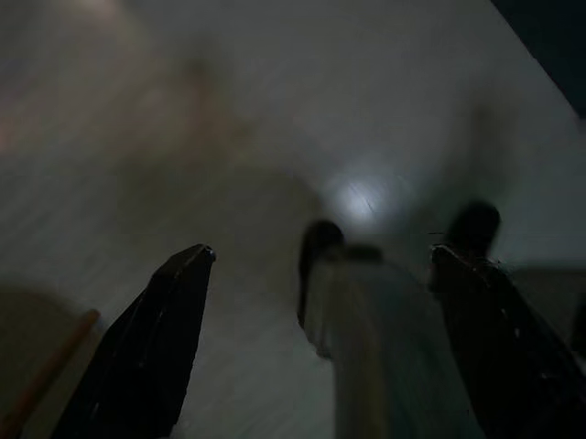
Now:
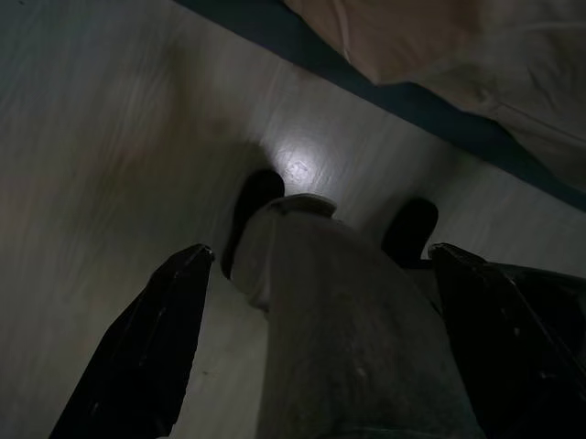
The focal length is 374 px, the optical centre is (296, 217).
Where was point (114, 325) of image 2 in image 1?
on the gripper
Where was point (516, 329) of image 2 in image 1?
on the gripper
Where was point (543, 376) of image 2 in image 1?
on the gripper
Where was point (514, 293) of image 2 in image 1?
on the gripper
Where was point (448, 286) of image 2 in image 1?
on the gripper
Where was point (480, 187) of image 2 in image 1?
out of view
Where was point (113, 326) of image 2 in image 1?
on the gripper
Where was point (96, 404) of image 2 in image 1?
on the gripper
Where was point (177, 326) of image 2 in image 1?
on the gripper
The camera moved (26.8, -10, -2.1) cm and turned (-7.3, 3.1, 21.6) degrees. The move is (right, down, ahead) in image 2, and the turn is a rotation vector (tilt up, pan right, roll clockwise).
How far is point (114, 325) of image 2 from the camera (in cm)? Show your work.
Same point in image 1: it moves with the camera, so can't triangulate
Depth ≈ 7.7 cm
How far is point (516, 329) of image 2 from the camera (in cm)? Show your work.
Same point in image 1: it moves with the camera, so can't triangulate
Depth ≈ 7.3 cm
